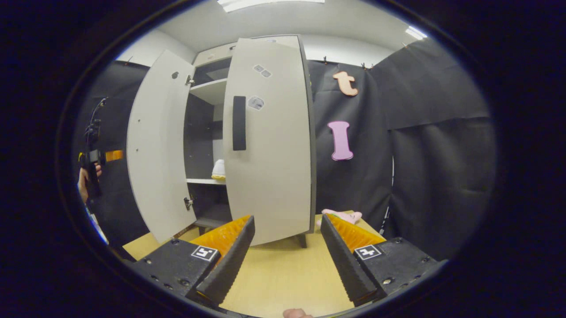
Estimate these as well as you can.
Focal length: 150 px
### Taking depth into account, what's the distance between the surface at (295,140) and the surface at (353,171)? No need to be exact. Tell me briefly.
Roughly 726 millimeters in a straight line.

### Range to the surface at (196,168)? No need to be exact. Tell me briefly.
549 millimeters or so.

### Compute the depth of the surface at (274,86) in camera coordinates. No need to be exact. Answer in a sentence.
Its depth is about 368 millimeters.

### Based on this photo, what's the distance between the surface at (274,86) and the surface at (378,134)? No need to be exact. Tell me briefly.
Just about 935 millimeters.

